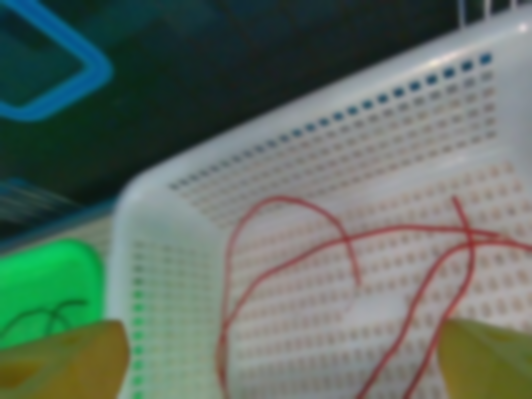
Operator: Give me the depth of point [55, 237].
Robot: 531 mm.
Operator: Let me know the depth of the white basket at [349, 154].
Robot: 281 mm.
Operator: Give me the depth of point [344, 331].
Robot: 280 mm.
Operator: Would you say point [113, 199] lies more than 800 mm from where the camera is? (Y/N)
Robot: N.
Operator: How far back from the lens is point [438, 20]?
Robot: 281 mm.
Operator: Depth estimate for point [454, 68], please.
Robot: 216 mm.
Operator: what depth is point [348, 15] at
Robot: 272 mm.
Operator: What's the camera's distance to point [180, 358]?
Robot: 286 mm.
